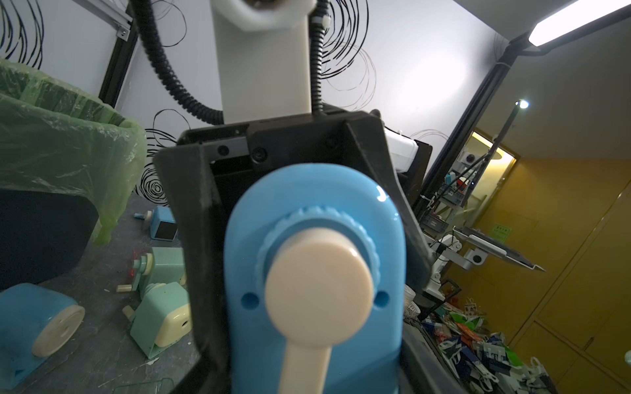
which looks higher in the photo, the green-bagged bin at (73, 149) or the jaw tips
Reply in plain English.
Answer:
In the photo, the green-bagged bin at (73, 149) appears higher than the jaw tips.
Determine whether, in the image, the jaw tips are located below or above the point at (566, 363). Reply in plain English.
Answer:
The jaw tips appear above the point at (566, 363) in the image.
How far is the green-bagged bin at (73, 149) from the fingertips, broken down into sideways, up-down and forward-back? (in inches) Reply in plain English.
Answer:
You'd move 11.6 in to the left, 0.7 in up and 8.1 in forward.
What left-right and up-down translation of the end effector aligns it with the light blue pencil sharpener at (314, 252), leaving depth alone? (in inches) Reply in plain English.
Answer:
Shift it 0.0 in to the right and 2.1 in up.
